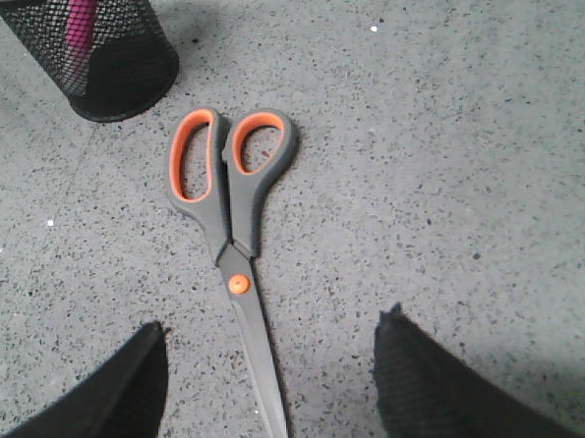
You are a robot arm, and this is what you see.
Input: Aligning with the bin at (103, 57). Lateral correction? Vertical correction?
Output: 10.1 cm to the left and 6.2 cm up to line up with the bin at (103, 57).
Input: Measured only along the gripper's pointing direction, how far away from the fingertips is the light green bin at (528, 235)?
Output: I'd need a view that shows the light green bin, and this one doesn't.
